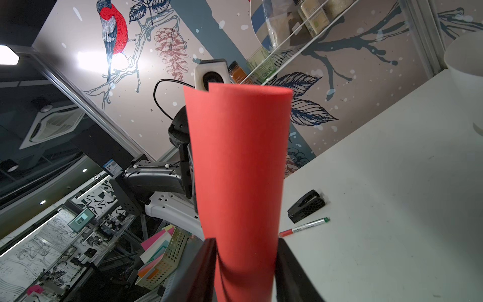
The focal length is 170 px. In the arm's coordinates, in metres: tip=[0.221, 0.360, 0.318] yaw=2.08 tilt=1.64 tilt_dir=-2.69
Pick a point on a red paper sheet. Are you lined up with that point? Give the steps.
Red paper sheet: pixel (239, 116)
Where the gripper would land if it went straight down: below the picture
Offset right in the picture ≈ 0.041 m
Offset up in the picture ≈ -0.015 m (as if seen from straight overhead; perspective puts the point's pixel above the landing spot)
Picture right, in the arm's axes = (cos(yaw), sin(yaw)) = (cos(2.08), sin(2.08)) = (-0.487, 0.873)
Picture up, in the arm's axes = (-sin(yaw), cos(yaw)) = (-0.873, -0.487)
Move = offset right × picture right + offset up × picture up = 0.041 × (-0.487, 0.873) + (-0.015) × (-0.873, -0.487) = (-0.007, 0.043) m
Target = tip + move = (0.221, 0.360) + (-0.007, 0.043) = (0.214, 0.403) m
Distance to move = √((-0.007)² + 0.043²) = 0.044 m
Lined up (within 0.02 m)? 0.044 ≥ 0.02, so no
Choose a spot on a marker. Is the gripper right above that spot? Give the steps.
Marker: pixel (285, 233)
Where the gripper would land if it went straight down: below the picture
Offset right in the picture ≈ -0.085 m
Offset up in the picture ≈ 0.296 m
Picture right, in the arm's axes = (cos(yaw), sin(yaw)) = (cos(2.08), sin(2.08)) = (-0.487, 0.873)
Picture up, in the arm's axes = (-sin(yaw), cos(yaw)) = (-0.873, -0.487)
Move = offset right × picture right + offset up × picture up = -0.085 × (-0.487, 0.873) + 0.296 × (-0.873, -0.487) = (-0.217, -0.218) m
Target = tip + move = (0.221, 0.360) + (-0.217, -0.218) = (0.004, 0.142) m
Distance to move = √((-0.217)² + (-0.218)²) = 0.308 m
Lined up (within 0.02 m)? 0.308 ≥ 0.02, so no
